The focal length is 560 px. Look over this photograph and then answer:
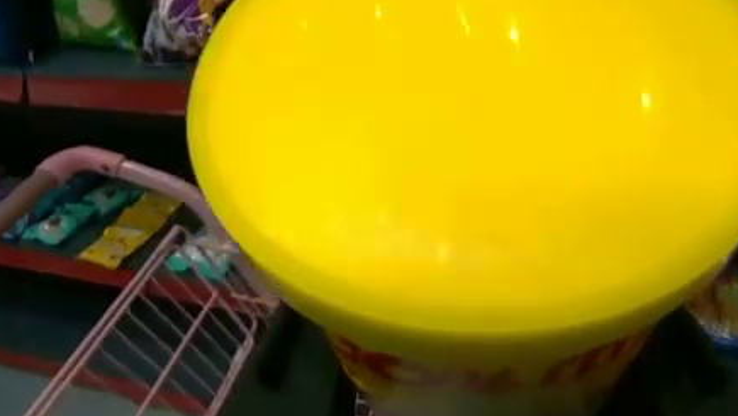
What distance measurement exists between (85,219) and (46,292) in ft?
2.382

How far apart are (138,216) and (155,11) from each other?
57.4cm

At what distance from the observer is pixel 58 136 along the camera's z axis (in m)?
1.454

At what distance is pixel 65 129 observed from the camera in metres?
1.432

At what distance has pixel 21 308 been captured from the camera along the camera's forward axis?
1.841 metres

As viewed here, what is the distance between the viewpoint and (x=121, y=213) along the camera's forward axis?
51.46 inches

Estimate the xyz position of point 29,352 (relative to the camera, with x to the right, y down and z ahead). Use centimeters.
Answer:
(-100.5, 43.5, 172.5)

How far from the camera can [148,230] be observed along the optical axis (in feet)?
4.023

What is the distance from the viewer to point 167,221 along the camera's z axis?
1231 mm

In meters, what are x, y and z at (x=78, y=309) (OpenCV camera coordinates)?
(-0.891, 0.321, 1.785)

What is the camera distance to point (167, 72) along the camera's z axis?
82.9 centimetres

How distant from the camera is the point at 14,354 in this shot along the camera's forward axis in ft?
5.680

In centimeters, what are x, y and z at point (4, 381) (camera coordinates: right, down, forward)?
(-112.1, 54.0, 179.1)

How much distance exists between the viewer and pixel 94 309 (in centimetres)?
175.4
